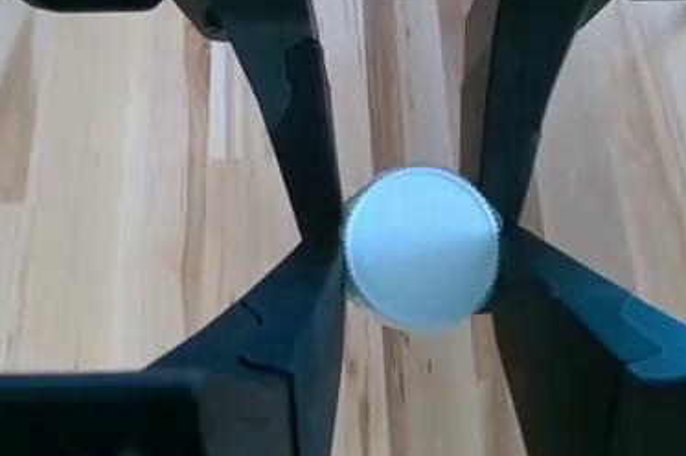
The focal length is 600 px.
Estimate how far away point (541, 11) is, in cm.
11.6
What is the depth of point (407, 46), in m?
0.35
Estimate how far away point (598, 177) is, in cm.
32.5
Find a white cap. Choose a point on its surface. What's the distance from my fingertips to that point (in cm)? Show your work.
Where the fingertips would meet: pixel (422, 247), depth ≈ 10.9 cm
White cap: pixel (420, 228), depth ≈ 9.7 cm
Forward = object depth - fingertip depth = 9.7 - 10.9 = -1.2 cm
Right of the fingertips ≈ -0.2 cm
Down from the fingertips ≈ -0.5 cm
Distance = √(forward² + right² + down²) = √((-1.2)² + (-0.2)² + (-0.5)²) = 1.3 cm
